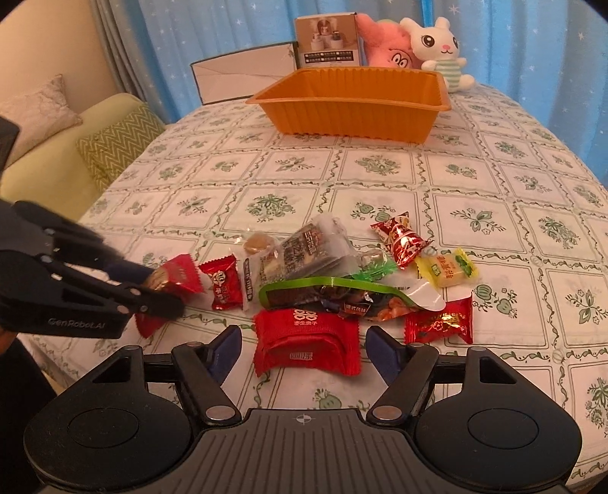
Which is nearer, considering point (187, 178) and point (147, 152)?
point (187, 178)

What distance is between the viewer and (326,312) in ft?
0.58

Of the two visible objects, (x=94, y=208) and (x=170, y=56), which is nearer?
(x=94, y=208)

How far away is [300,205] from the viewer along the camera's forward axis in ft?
0.91

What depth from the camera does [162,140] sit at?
500mm

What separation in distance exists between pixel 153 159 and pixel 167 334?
384mm

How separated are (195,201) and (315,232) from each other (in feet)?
0.64

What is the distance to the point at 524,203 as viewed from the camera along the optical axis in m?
0.23

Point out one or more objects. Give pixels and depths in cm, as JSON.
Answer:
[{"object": "plump red pouch", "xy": [307, 338], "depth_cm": 15.2}, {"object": "orange tray", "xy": [353, 113], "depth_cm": 31.8}, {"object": "table", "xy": [493, 182], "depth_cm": 26.0}]

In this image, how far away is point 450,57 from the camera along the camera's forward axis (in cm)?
41.9

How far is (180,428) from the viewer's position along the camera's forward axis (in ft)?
0.16

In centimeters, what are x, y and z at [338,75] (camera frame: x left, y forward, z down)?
(-6.4, 43.8, -34.3)

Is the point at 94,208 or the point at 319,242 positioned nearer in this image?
the point at 319,242

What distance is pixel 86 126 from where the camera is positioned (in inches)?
36.01

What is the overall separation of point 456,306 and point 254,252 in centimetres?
15.6

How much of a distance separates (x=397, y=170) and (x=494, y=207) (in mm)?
116

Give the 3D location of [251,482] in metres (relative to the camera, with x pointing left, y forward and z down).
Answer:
(0.009, 0.038, 0.038)

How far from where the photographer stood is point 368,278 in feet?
0.56
